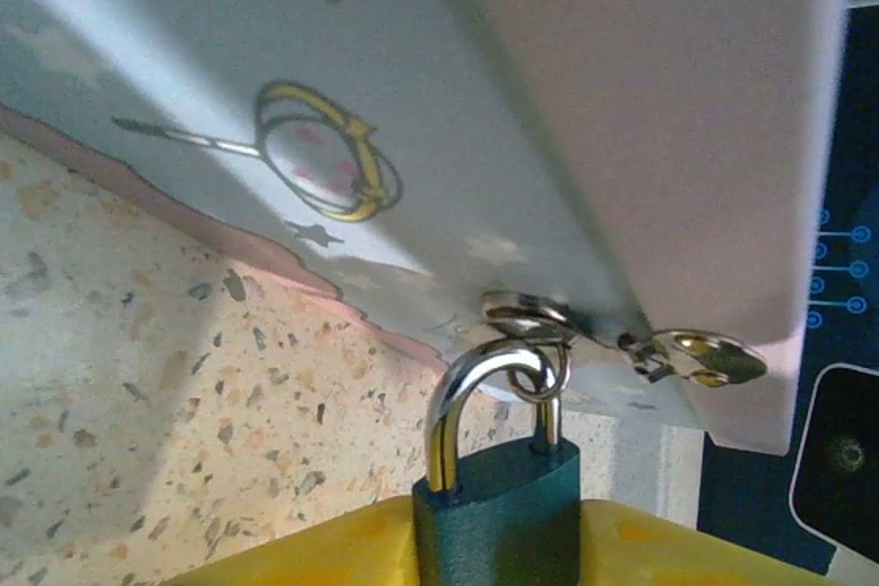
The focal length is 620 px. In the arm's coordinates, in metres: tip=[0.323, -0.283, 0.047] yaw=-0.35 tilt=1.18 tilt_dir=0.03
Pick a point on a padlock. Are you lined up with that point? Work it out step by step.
Padlock: at (494, 550)
Going straight down, the gripper lands at: (500, 529)
Error right in the picture ≈ -0.011 m
Error up in the picture ≈ 0.002 m
Picture right, in the arm's axes = (cos(yaw), sin(yaw)) = (cos(-0.35), sin(-0.35)) = (0.939, -0.343)
Picture up, in the arm's axes = (-sin(yaw), cos(yaw)) = (0.343, 0.939)
Move = error right × picture right + error up × picture up = -0.011 × (0.939, -0.343) + 0.002 × (0.343, 0.939) = (-0.010, 0.006) m
New position = tip + move = (0.323, -0.283) + (-0.010, 0.006) = (0.313, -0.277) m
Length of the move = √((-0.010)² + 0.006²) = 0.012 m
Lined up (within 0.02 m)? 0.012 < 0.02, so yes
